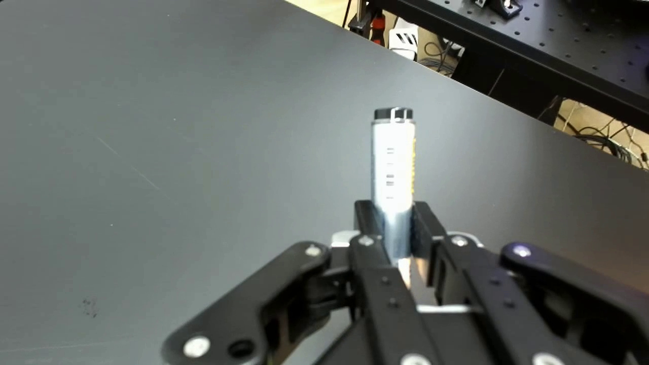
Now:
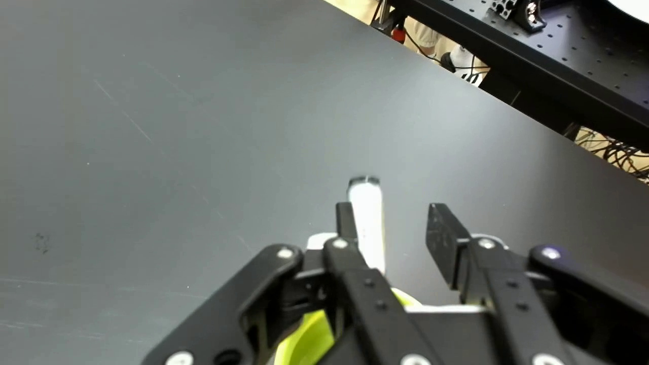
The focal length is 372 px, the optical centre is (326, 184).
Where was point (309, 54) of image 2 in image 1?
[293, 74]
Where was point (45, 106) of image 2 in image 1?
[58, 173]
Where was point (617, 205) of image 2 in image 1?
[598, 188]
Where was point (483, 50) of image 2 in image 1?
[463, 41]
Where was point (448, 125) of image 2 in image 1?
[435, 130]
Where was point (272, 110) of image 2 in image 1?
[268, 141]
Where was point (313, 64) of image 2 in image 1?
[298, 84]
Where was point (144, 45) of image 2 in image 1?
[134, 91]
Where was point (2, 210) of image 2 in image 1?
[47, 282]
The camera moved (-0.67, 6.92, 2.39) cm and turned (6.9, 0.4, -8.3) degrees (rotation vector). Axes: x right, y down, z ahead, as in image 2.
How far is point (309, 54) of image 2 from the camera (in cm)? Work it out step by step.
Match in image 1: (293, 74)
Lens distortion: small
With the camera's turn undone = (293, 74) rotated by (-6.9, -0.4, 8.3) degrees = (304, 117)
Shift in y = 117 - 54 = 63 px
Pixels from centre = 117 - 184 = -67 px
Depth = (focal length * move down - pixels from centre * move ahead) / shift = (372 * 6.92 - (-67) * 2.39) / 63 = (2574.24 - (-160.13)) / 63 = 2734.37 / 63 = 43.4 cm
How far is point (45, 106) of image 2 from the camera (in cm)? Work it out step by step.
Match in image 1: (58, 173)
Lens distortion: small
With the camera's turn undone = (58, 173) rotated by (-6.9, -0.4, 8.3) degrees = (56, 179)
Shift in y = 179 - 106 = 73 px
Pixels from centre = 179 - 184 = -5 px
Depth = (focal length * move down - pixels from centre * move ahead) / shift = (372 * 6.92 - (-5) * 2.39) / 73 = (2574.24 - (-11.95)) / 73 = 2586.19 / 73 = 35.4 cm
